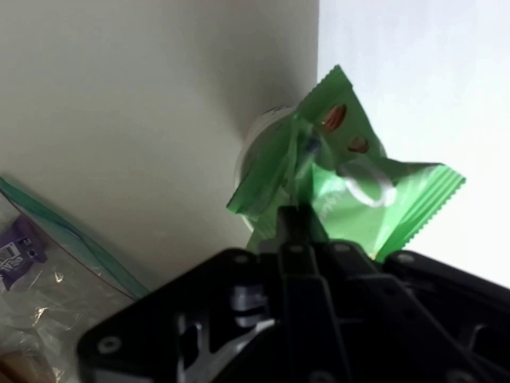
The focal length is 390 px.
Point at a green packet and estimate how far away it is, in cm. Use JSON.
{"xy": [321, 165], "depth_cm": 15.6}
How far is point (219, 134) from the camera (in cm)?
33.6
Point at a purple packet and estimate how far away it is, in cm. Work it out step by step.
Position in the image: (14, 250)
Endpoints: (1, 233), (29, 269)
Size in the image = √((29 - 1)² + (269 - 233)²) = 46 px
True size ≈ 4.1 cm
Depth = focal length × true size / size in the image = 390 × 4.1 / 46 = 34.8 cm
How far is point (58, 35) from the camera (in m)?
0.309
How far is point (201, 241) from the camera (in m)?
0.370
